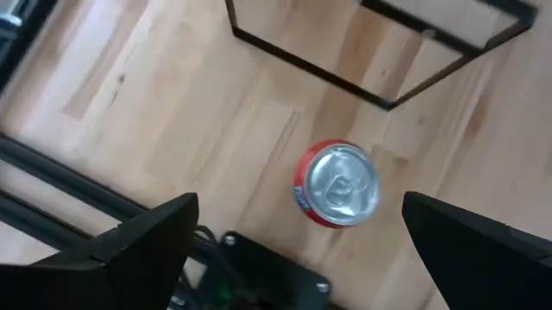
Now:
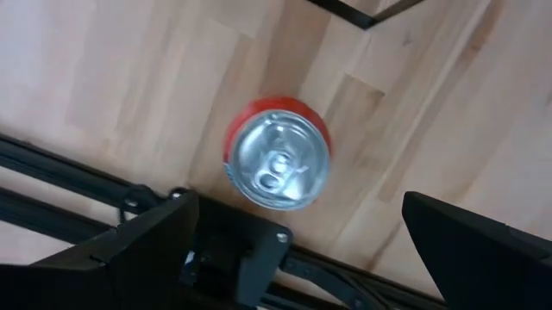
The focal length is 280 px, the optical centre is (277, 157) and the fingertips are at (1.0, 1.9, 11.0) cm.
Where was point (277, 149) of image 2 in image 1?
[341, 174]
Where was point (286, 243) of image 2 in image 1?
[326, 294]
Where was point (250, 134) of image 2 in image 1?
[321, 160]
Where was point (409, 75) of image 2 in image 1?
[426, 147]
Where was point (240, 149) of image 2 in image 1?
[312, 173]
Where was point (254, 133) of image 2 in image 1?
[323, 160]
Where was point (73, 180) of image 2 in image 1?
[135, 215]
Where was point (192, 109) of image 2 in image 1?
[250, 165]
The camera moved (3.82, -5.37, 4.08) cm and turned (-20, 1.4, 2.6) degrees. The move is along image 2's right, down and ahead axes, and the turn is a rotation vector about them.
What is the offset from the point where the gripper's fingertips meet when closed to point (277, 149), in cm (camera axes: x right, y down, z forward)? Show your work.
Match in image 1: (341, 174)
Lens distortion: small
Without the rotation = (341, 174) rotated by (20, -1.4, -2.6) degrees = (335, 71)
Disparity in y = 71 − 149 = -78 px
Pixels from centre = 71 − 157 = -86 px
Depth = (focal length × move down − pixels from centre × move ahead) ÷ disparity = (280 × (-5.37) − (-86) × 4.08) ÷ (-78) = (-1503.6 − (-350.88)) ÷ (-78) = -1152.72 ÷ (-78) = 14.8 cm
Right of the camera = (x − centre x) × depth ÷ focal length = (277 − 277) × 14.8 ÷ 280 = 0.0 cm
Down from the camera = (y − centre y) × depth ÷ focal length = (149 − 157) × 14.8 ÷ 280 = -0.4 cm
Offset = (right, down, depth) − fingertips = (0.0, -0.4, 14.8) − (1.0, 1.9, 11.0) = (-1.0, -2.3, 3.8) cm
Between the fingers? no
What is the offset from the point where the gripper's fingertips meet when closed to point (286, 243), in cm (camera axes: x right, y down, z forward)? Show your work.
Match in image 1: (326, 294)
Lens distortion: small
Without the rotation = (326, 294) rotated by (20, -1.4, -2.6) degrees = (318, 185)
Disparity in y = 185 − 243 = -58 px
Pixels from centre = 185 − 157 = 28 px
Depth = (focal length × move down − pixels from centre × move ahead) ÷ disparity = (280 × (-5.37) − 28 × 4.08) ÷ (-58) = (-1503.6 − 114.24) ÷ (-58) = -1617.84 ÷ (-58) = 27.9 cm
Right of the camera = (x − centre x) × depth ÷ focal length = (286 − 277) × 27.9 ÷ 280 = 0.9 cm
Down from the camera = (y − centre y) × depth ÷ focal length = (243 − 157) × 27.9 ÷ 280 = 8.6 cm
Offset = (right, down, depth) − fingertips = (0.9, 8.6, 27.9) − (1.0, 1.9, 11.0) = (-0.1, 6.7, 16.9) cm
Between the fingers? no
